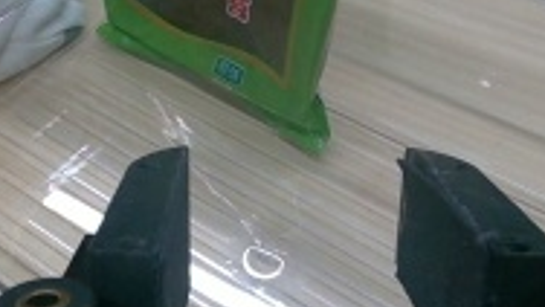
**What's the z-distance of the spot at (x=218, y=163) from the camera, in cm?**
23.6 centimeters

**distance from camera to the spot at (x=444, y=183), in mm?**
89 millimeters

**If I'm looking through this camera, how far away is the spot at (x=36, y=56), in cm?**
26.3 centimeters

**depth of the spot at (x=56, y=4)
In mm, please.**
265 millimeters

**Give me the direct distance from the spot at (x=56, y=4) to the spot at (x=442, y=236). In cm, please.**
22.4 centimeters

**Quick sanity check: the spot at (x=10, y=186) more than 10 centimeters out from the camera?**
yes

